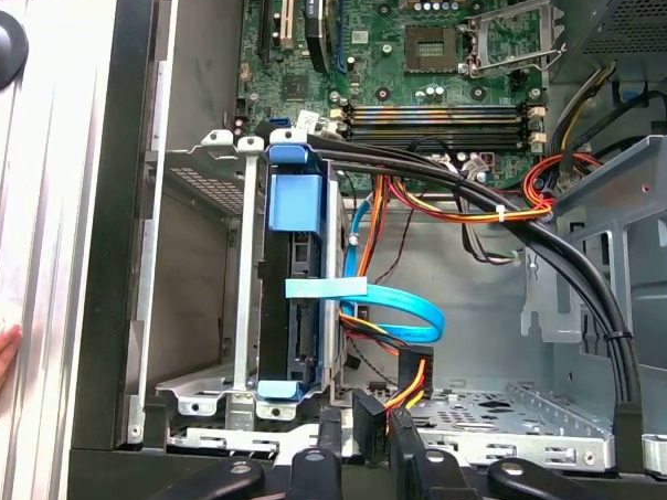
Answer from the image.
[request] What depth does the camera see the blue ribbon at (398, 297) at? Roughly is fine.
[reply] 18 cm
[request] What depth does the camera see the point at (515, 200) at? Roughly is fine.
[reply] 33 cm
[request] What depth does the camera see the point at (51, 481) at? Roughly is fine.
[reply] 35 cm
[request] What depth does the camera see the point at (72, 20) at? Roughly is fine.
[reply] 41 cm
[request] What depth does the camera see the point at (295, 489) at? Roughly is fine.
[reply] 9 cm
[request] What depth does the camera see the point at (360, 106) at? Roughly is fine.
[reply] 34 cm
